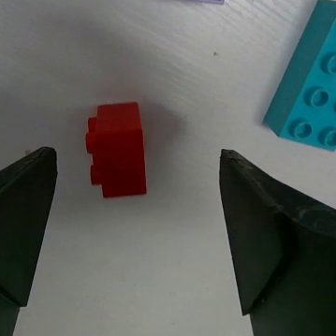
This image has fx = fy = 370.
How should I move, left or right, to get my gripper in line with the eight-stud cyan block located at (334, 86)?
Right.
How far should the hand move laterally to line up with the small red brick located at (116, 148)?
Left by 0.8 cm.
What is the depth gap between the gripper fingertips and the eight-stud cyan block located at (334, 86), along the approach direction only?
3.2 cm.
